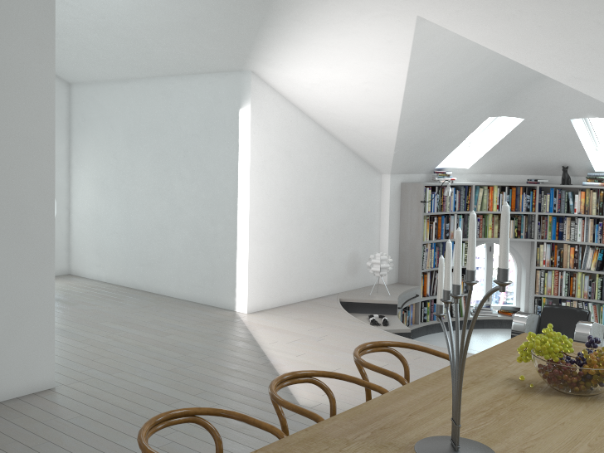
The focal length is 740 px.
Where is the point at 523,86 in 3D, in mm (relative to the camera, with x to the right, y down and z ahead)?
(2578, -1637, 8707)

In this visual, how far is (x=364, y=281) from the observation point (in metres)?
9.75

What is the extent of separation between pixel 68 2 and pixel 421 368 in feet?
16.2

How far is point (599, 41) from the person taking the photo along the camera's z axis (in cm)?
553

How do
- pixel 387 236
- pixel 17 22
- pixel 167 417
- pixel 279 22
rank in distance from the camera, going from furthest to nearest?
1. pixel 387 236
2. pixel 279 22
3. pixel 17 22
4. pixel 167 417

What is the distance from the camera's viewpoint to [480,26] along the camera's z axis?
18.8 ft

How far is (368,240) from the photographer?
9.75m

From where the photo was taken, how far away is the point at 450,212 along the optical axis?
33.5ft

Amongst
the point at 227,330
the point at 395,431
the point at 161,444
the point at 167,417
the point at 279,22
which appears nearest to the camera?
the point at 395,431

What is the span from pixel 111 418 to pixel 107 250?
492 centimetres

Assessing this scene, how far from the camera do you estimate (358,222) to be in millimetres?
9520

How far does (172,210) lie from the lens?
8643 millimetres

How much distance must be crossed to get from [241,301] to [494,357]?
4.63 meters

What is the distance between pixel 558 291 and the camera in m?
10.5

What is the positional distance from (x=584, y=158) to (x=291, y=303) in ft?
15.1

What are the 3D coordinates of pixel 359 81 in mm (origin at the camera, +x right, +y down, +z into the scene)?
(570, -1435, 7279)

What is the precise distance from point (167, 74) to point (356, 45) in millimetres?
2808

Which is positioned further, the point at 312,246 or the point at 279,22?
the point at 312,246

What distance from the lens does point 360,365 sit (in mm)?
3925

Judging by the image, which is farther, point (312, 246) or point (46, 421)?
point (312, 246)

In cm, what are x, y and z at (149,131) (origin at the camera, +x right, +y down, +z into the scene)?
(-185, -115, 880)

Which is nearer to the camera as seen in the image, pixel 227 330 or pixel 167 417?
pixel 167 417

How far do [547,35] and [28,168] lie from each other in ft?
13.0
